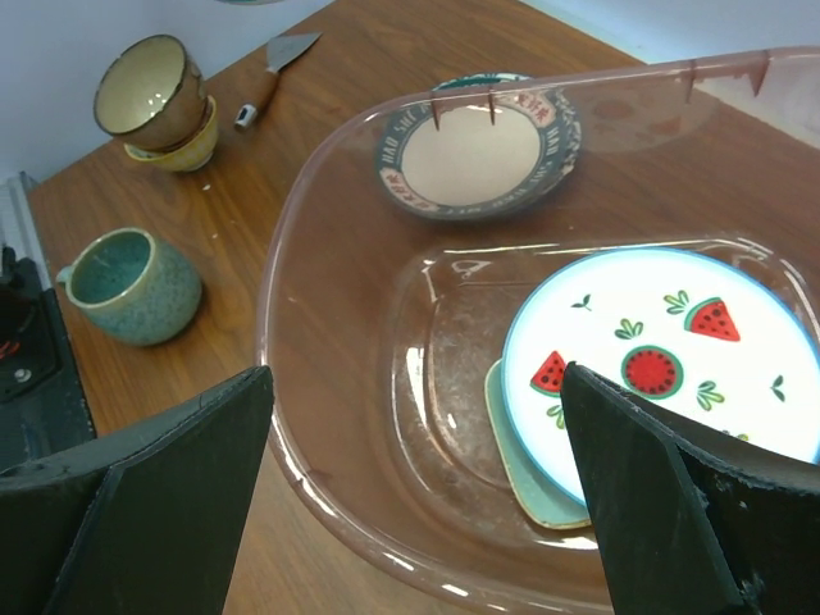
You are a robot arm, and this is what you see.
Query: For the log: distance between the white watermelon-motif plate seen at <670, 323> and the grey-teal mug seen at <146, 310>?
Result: Around 44.6cm
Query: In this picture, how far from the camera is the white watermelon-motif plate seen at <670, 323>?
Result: Around 36.8cm
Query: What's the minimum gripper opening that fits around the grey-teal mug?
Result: Around 12.0cm
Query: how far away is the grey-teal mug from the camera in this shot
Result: Around 46.2cm
